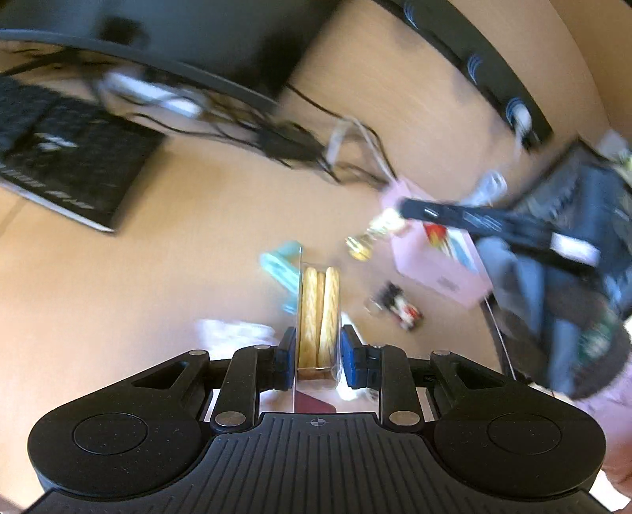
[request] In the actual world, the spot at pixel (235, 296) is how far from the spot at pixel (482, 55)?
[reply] 0.525 metres
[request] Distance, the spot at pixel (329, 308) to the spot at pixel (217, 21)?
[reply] 0.319 metres
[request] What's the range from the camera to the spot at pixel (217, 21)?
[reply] 0.229 metres
